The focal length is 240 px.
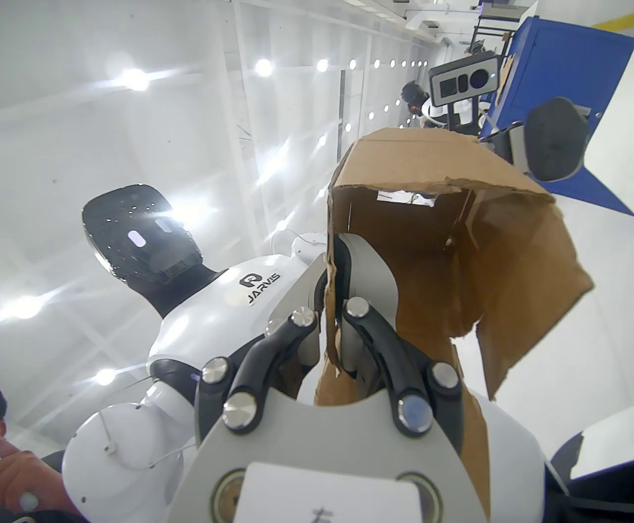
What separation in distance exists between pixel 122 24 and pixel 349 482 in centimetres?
440.0

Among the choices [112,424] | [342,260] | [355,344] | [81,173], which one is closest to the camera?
[355,344]

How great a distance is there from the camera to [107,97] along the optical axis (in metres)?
2.541

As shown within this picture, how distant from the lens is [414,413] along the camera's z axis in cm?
5.5

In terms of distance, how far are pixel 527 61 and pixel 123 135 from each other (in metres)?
3.947

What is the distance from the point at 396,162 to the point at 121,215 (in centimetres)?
49.4

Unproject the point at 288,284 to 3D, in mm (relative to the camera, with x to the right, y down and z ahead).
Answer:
(-66, 55, 390)

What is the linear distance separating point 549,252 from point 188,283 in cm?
49.7

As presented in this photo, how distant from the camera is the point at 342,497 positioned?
42 millimetres

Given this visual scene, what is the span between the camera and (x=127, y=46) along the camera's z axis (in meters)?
2.531

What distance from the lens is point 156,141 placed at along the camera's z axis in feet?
10.031

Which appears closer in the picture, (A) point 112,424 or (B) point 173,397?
(A) point 112,424

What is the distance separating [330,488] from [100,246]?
519 mm

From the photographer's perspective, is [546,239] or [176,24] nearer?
[546,239]

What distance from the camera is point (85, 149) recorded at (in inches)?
98.99

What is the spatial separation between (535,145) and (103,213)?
584 millimetres

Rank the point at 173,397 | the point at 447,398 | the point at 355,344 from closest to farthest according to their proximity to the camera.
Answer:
the point at 447,398
the point at 355,344
the point at 173,397

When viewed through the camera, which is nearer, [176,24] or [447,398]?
[447,398]

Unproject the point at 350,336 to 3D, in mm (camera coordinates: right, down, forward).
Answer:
(8, 31, 86)

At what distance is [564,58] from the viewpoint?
845mm

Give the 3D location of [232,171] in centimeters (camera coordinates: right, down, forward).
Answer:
(-163.5, -134.7, 392.3)

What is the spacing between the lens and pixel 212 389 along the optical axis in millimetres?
64

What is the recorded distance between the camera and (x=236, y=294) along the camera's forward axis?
0.357 metres
